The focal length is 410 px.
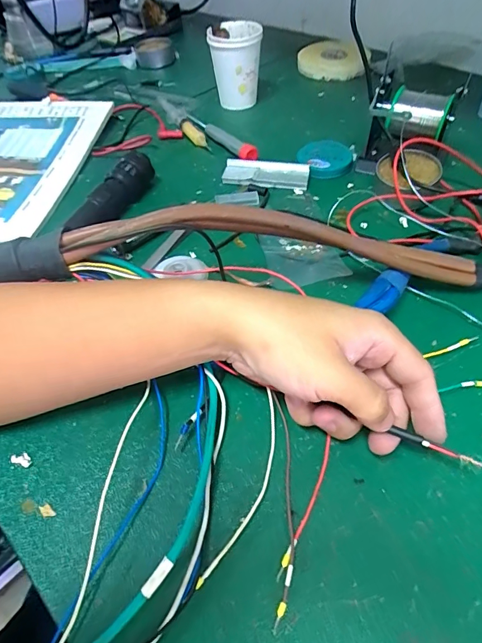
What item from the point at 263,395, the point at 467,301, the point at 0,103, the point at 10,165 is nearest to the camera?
the point at 263,395

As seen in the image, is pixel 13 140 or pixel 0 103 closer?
pixel 13 140

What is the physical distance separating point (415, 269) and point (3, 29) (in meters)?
1.148

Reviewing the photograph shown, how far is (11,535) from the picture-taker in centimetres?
24.9

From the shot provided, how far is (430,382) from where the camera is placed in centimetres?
24.1

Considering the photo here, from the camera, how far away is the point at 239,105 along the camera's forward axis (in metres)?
0.615

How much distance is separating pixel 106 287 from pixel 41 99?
0.505 metres

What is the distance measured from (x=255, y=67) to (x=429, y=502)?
575 mm

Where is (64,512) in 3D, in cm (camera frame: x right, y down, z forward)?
(-11.0, 11.9, 25.5)

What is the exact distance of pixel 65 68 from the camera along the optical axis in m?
0.844

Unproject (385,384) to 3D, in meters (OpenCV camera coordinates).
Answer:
(0.092, 0.040, 0.259)

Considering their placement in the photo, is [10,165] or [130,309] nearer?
[130,309]

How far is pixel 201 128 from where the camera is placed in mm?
560

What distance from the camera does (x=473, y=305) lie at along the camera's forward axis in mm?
346

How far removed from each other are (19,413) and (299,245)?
0.905ft

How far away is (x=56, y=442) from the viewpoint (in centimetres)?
28.5

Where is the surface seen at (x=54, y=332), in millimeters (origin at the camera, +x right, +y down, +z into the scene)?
(-109, 6, 242)

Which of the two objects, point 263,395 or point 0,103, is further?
point 0,103

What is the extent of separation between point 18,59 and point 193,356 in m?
0.880

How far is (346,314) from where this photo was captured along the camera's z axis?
0.227 metres

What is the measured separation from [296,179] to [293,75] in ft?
1.091

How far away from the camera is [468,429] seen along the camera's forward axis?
27.5cm

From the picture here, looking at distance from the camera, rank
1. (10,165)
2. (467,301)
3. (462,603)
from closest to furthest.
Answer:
(462,603)
(467,301)
(10,165)
